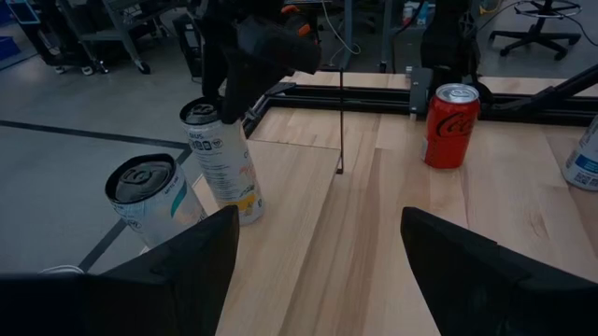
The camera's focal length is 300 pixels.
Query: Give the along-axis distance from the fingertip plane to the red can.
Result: around 31.5 cm
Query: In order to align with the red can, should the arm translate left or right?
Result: right
